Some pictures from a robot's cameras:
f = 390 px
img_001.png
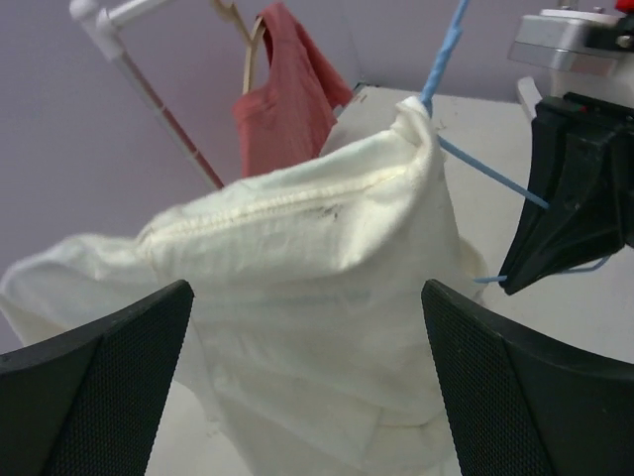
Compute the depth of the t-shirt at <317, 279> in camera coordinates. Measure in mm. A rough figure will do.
203 millimetres
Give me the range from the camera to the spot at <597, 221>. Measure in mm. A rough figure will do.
248 millimetres
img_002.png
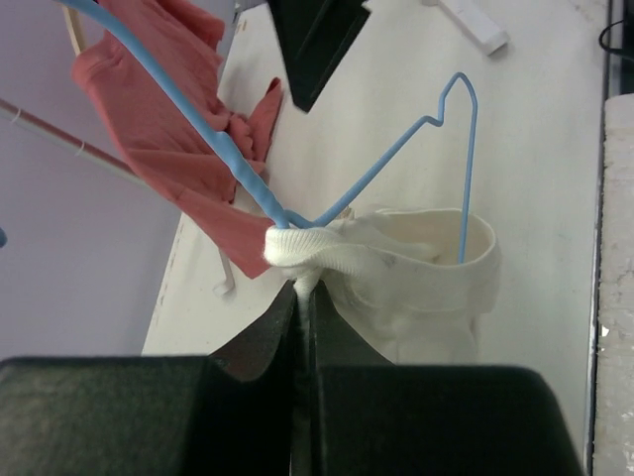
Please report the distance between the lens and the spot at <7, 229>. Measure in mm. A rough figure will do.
575 millimetres
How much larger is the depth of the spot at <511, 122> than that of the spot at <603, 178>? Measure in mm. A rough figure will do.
74 millimetres
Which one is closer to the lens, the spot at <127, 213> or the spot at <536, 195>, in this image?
the spot at <536, 195>
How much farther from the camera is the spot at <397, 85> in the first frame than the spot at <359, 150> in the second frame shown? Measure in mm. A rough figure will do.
359 millimetres
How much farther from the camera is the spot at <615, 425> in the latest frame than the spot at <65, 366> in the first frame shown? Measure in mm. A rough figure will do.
282 millimetres
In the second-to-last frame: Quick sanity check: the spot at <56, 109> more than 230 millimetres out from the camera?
yes
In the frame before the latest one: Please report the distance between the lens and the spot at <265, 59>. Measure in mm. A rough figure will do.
559 millimetres
